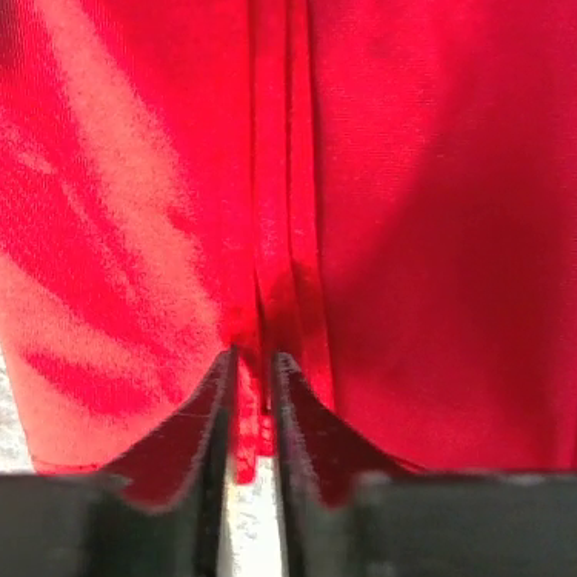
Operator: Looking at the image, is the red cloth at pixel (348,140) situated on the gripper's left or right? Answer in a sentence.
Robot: To center on the red cloth at pixel (348,140), the arm must translate right.
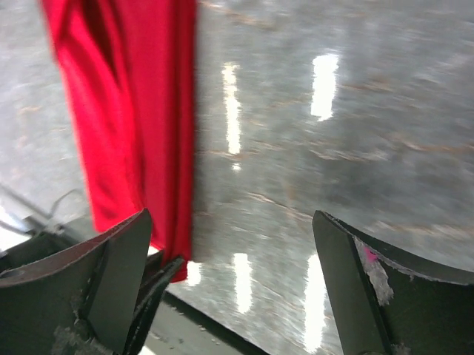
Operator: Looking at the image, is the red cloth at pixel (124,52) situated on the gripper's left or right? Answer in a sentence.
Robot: To center on the red cloth at pixel (124,52), the arm must translate left.
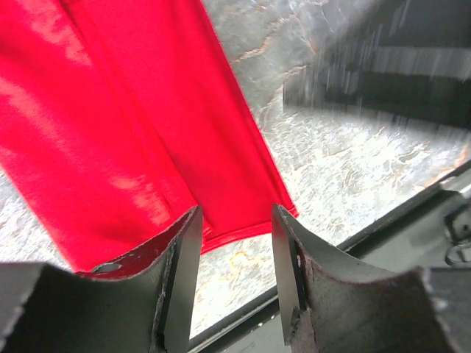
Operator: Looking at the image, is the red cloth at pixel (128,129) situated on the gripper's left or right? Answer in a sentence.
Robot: To center on the red cloth at pixel (128,129), the arm must translate left.
